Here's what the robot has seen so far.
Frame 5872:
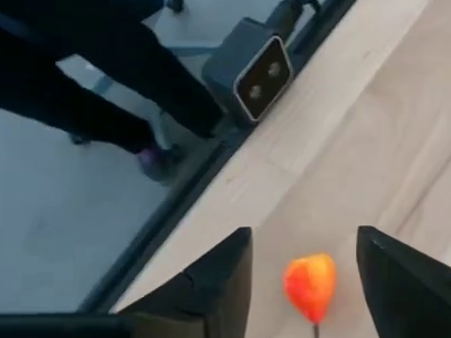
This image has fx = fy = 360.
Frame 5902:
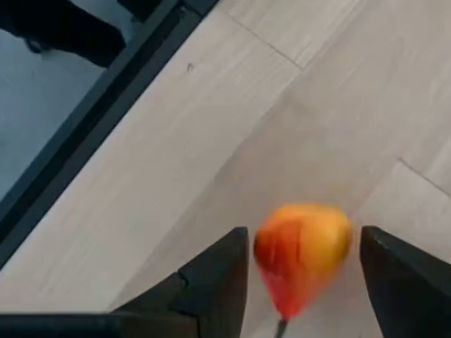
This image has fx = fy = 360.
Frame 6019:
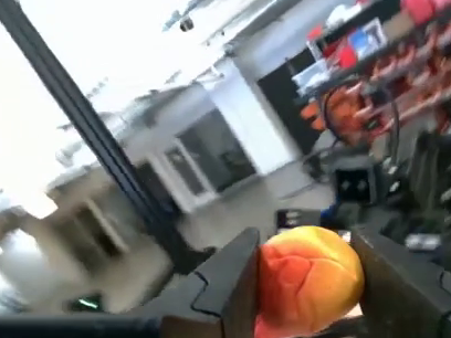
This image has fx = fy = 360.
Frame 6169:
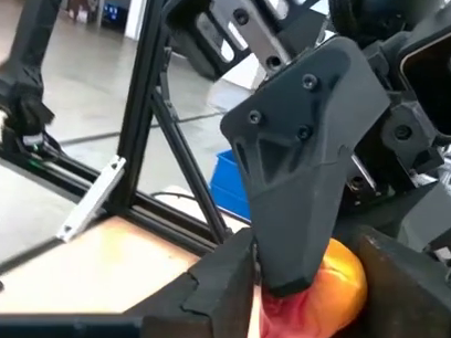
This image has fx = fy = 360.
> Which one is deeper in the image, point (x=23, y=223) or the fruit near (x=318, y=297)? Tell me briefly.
point (x=23, y=223)
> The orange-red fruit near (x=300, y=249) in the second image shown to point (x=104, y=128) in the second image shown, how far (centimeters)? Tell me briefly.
My estimate is 9.3 cm.
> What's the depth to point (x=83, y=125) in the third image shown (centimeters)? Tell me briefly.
Somewhere near 60.8 cm.
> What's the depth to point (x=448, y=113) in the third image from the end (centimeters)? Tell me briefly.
I'd say 11.1 cm.
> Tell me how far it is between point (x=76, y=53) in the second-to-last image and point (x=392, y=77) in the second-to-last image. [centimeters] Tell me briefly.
They're about 307.8 cm apart.
